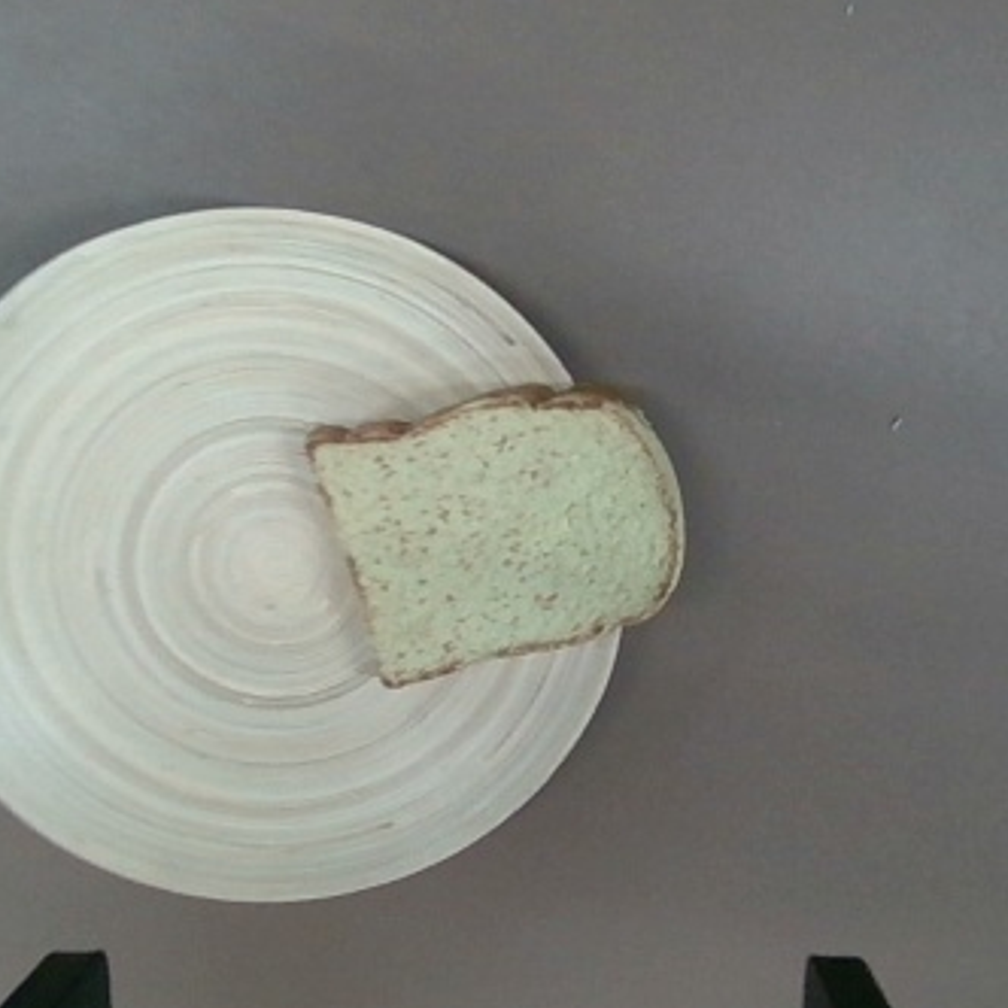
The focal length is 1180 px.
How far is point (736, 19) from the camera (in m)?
0.487
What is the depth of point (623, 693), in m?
0.578
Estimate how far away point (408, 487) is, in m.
0.490
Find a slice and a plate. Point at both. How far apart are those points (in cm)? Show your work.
Slice: pixel (511, 523), depth ≈ 48.9 cm
Plate: pixel (119, 590), depth ≈ 51.1 cm
Difference across the image ≈ 17.3 cm
Depth difference = 51.1 - 48.9 = 2.2 cm
Straight-line distance = √(difference across the image² + depth difference²) = √(17.3² + 2.2²) = 17.4 cm
